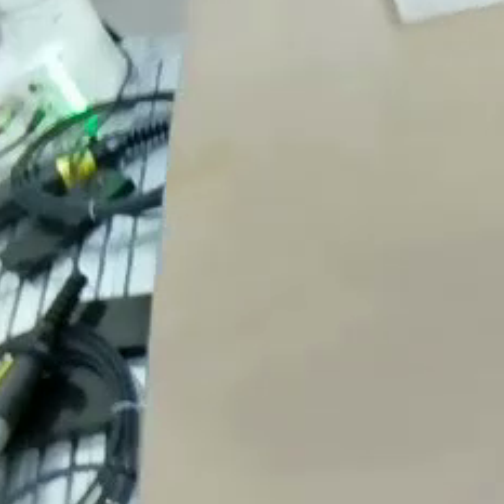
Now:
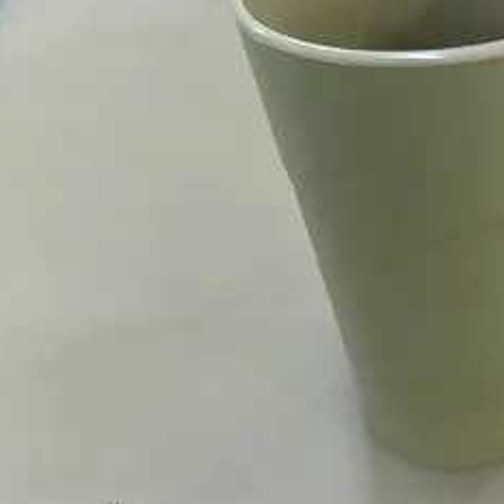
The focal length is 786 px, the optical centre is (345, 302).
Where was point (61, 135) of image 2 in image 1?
[295, 159]
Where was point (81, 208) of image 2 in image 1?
[340, 226]
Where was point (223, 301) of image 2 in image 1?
[499, 301]
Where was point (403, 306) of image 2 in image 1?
out of view
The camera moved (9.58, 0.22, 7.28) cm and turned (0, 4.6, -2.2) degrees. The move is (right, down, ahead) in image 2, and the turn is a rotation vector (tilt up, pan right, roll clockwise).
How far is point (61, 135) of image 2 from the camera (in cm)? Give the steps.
In image 1: (295, 159)
Lens distortion: too large to triangulate
Estimated depth ≈ 42.9 cm
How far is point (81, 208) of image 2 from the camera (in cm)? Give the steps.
In image 1: (340, 226)
Lens distortion: too large to triangulate
Estimated depth ≈ 37.8 cm
